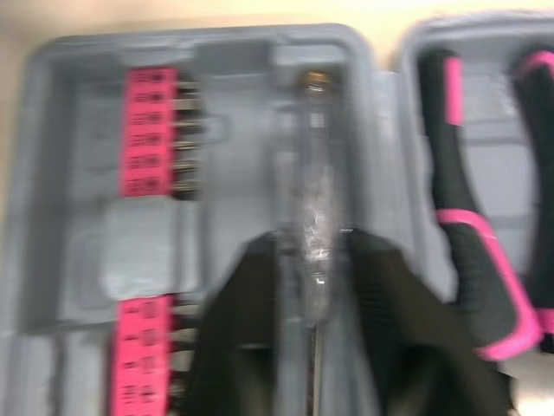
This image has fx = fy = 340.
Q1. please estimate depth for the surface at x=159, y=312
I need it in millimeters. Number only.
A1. 101

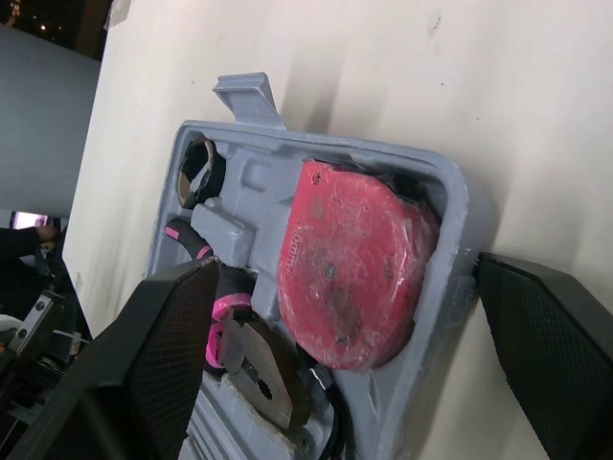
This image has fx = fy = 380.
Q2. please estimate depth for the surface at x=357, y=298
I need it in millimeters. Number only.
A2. 103

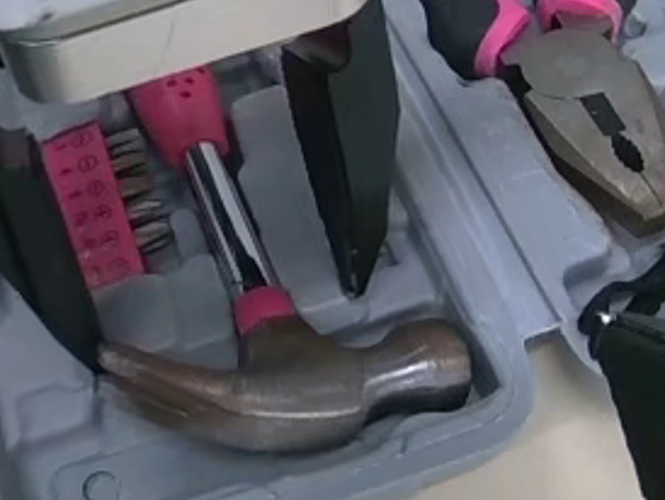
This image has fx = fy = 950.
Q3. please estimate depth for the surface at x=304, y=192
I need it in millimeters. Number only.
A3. 217

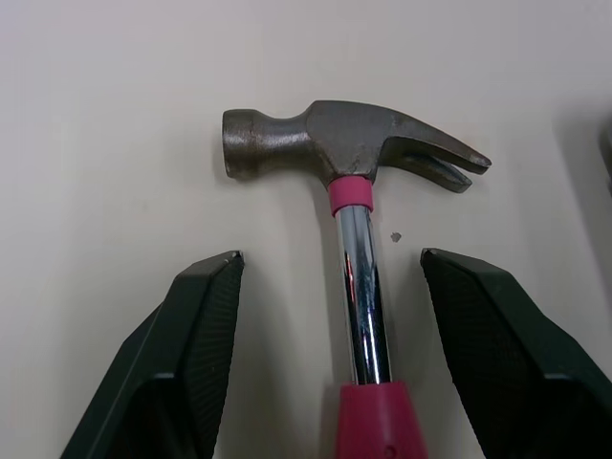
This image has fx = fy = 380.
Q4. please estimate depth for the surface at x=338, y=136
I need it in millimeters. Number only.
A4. 106

